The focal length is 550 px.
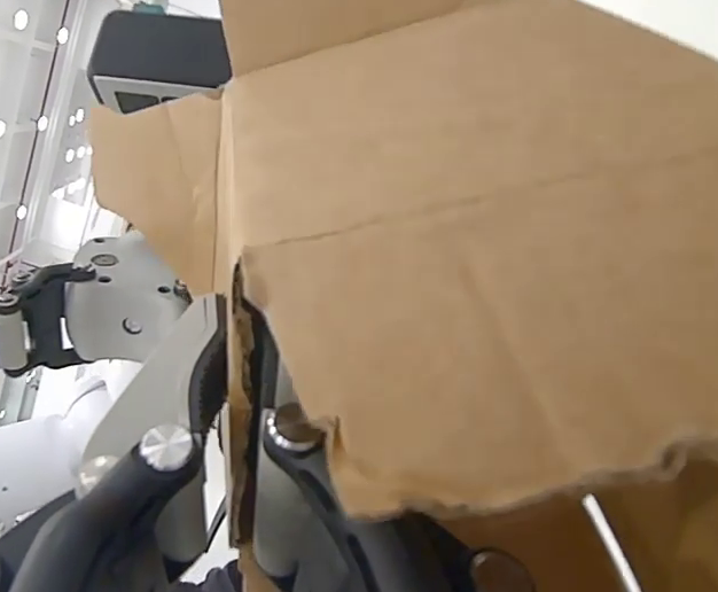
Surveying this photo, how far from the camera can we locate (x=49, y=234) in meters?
6.76

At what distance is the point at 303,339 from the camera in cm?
7.9

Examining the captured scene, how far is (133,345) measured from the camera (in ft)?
0.72

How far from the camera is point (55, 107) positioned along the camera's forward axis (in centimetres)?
676.8

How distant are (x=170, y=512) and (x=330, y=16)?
11.3 cm

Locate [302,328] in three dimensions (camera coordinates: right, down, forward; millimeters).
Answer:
(-9, 5, 79)

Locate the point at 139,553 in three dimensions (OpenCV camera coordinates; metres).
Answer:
(-0.031, 0.036, 0.072)

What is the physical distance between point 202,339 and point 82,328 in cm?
13.6

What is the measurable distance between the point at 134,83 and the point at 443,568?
17.6 cm

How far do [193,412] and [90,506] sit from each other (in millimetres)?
25

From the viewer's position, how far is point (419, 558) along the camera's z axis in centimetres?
7.0

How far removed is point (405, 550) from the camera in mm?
70

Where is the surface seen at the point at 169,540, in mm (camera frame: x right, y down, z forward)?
(-28, 37, 77)

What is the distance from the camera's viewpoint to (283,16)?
126 millimetres

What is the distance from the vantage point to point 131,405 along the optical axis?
92mm

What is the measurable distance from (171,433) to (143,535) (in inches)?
0.60

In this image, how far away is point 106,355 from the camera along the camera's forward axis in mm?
220
